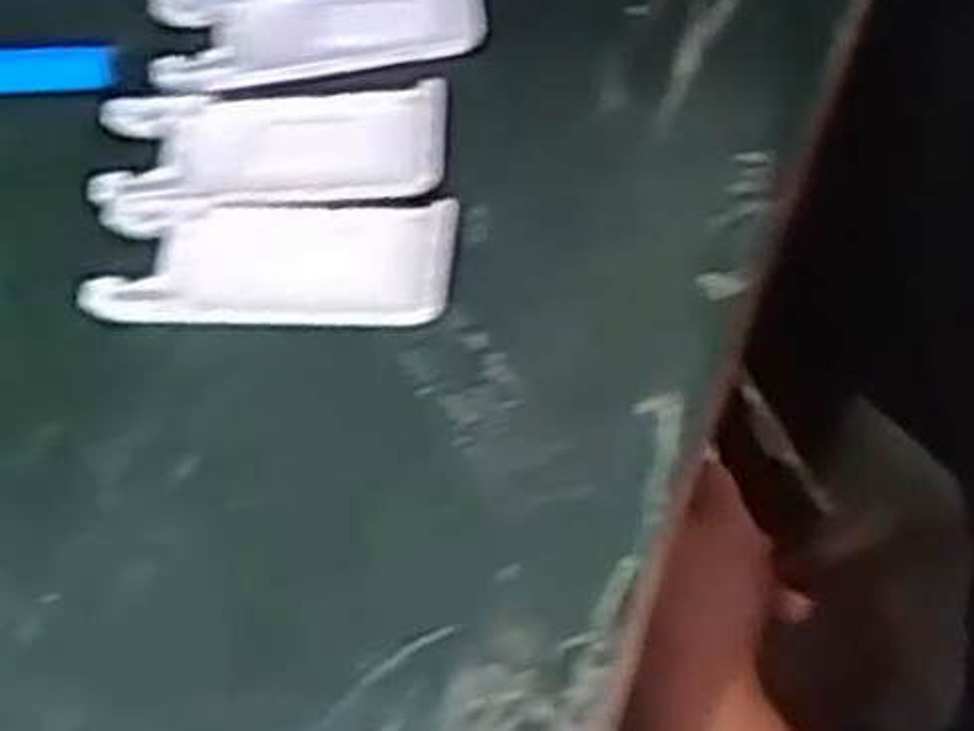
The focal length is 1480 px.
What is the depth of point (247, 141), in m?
0.472
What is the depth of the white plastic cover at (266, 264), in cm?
45.4
